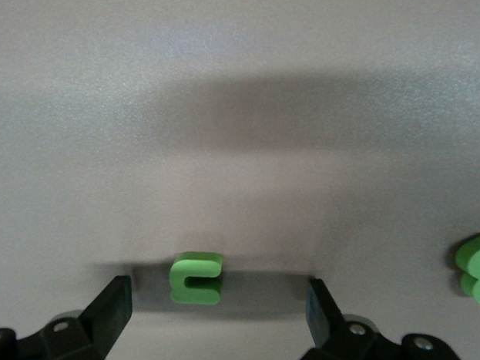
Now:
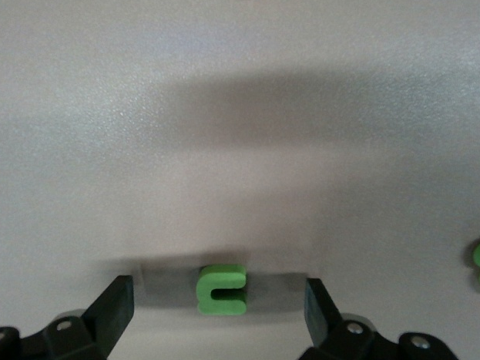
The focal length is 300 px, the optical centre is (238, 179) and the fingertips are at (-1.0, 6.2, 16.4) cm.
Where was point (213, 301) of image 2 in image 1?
[187, 289]
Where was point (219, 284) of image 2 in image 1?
[193, 271]
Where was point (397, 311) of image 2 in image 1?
[376, 311]
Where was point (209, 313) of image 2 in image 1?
[182, 301]
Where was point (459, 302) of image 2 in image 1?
[438, 304]
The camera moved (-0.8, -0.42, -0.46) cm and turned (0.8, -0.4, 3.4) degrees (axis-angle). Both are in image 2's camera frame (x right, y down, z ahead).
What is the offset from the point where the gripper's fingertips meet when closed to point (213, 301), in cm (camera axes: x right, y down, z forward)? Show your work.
In image 1: (187, 289)
Lens distortion: small
With the camera's turn undone = (187, 289) rotated by (-0.8, 0.4, -3.4) degrees = (196, 296)
Disparity in x = 196 − 213 = -17 px
Pixels from centre = 196 − 238 = -42 px
Depth = (focal length × move right − pixels from centre × move ahead) ÷ disparity = (300 × (-0.8) − (-42) × (-0.46)) ÷ (-17) = (-240 − 19.32) ÷ (-17) = -259.32 ÷ (-17) = 15.3 cm
Right of the camera = (x − centre x) × depth ÷ focal length = (213 − 238) × 15.3 ÷ 300 = -1.3 cm
Down from the camera = (y − centre y) × depth ÷ focal length = (301 − 179) × 15.3 ÷ 300 = 6.2 cm
Offset = (right, down, depth) − fingertips = (-1.3, 6.2, 15.3) − (-1.0, 6.2, 16.4) = (-0.3, 0.0, -1.1) cm
Would closing now pinch that exact spot? yes
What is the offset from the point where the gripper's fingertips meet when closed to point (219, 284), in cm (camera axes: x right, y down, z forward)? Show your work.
In image 1: (193, 271)
Lens distortion: small
With the camera's turn undone = (193, 271) rotated by (-0.8, 0.4, -3.4) degrees = (201, 278)
Disparity in x = 201 − 219 = -18 px
Pixels from centre = 201 − 238 = -37 px
Depth = (focal length × move right − pixels from centre × move ahead) ÷ disparity = (300 × (-0.8) − (-37) × (-0.46)) ÷ (-18) = (-240 − 17.02) ÷ (-18) = -257.02 ÷ (-18) = 14.3 cm
Right of the camera = (x − centre x) × depth ÷ focal length = (219 − 238) × 14.3 ÷ 300 = -0.9 cm
Down from the camera = (y − centre y) × depth ÷ focal length = (284 − 179) × 14.3 ÷ 300 = 5.0 cm
Offset = (right, down, depth) − fingertips = (-0.9, 5.0, 14.3) − (-1.0, 6.2, 16.4) = (0.1, -1.2, -2.1) cm
Would closing now pinch that exact spot? maybe
